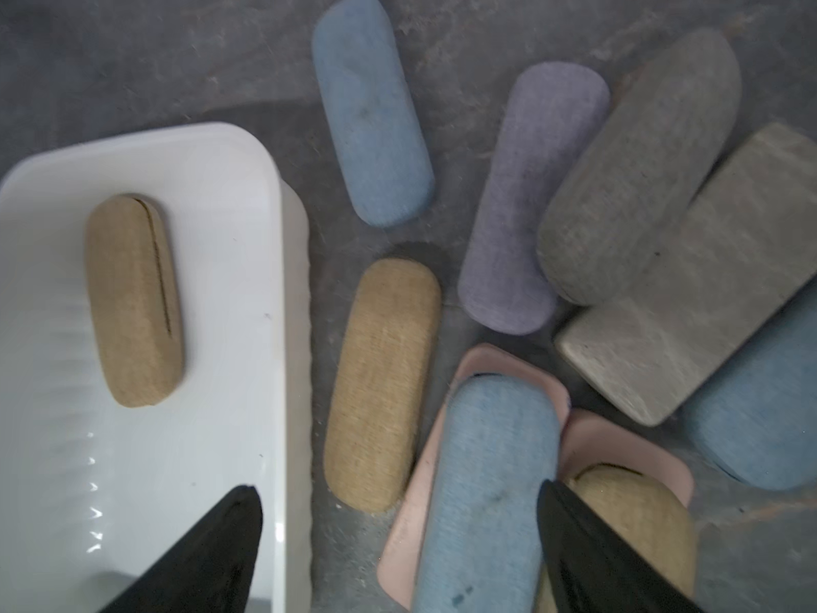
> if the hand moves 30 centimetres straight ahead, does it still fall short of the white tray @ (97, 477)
no
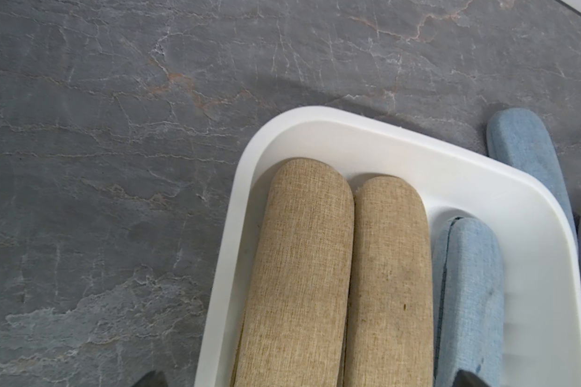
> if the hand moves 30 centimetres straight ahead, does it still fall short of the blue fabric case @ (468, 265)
no
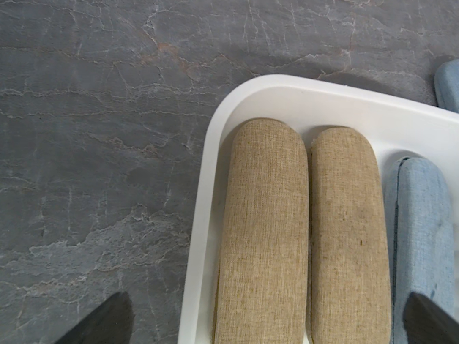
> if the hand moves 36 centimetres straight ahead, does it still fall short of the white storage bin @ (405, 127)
no
